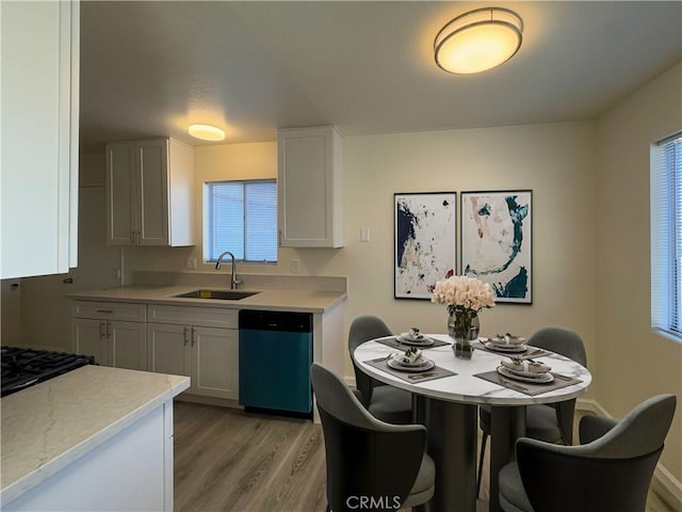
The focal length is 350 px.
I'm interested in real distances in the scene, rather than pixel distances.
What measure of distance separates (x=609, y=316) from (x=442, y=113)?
199 cm

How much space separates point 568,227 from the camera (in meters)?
2.91

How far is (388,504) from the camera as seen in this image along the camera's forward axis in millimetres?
1303

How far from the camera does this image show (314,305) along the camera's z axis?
270 centimetres

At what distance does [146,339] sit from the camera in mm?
3006

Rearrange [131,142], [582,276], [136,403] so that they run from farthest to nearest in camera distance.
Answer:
1. [131,142]
2. [582,276]
3. [136,403]

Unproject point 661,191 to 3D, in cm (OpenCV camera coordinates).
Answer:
(194, -39, 212)

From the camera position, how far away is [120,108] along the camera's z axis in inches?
102

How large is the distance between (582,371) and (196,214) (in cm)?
352

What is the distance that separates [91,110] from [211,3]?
1785mm

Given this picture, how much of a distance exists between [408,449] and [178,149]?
133 inches

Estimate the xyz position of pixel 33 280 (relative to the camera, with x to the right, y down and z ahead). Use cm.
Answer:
(-376, 29, 429)

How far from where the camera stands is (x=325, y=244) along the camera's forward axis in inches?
121

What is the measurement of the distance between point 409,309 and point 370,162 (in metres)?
1.42

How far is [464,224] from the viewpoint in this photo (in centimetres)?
306

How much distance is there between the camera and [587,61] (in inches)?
75.5

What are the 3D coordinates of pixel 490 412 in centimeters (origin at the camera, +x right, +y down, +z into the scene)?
(78, 82, 184)

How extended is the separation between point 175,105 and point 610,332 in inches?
143

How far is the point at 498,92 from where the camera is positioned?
7.63ft

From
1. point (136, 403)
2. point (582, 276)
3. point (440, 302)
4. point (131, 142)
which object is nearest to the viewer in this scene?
point (136, 403)

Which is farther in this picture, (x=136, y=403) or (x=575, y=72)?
(x=575, y=72)

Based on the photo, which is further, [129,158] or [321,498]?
[129,158]

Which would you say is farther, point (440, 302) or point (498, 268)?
point (498, 268)
